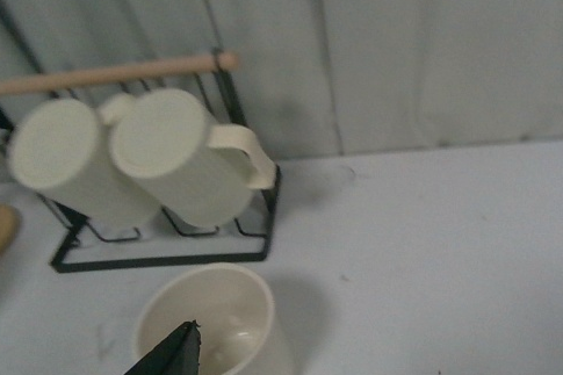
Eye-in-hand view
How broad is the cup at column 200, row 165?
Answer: 7.5 centimeters
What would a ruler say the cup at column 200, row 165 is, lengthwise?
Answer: 11.6 centimeters
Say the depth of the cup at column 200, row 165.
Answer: 33.2 centimeters
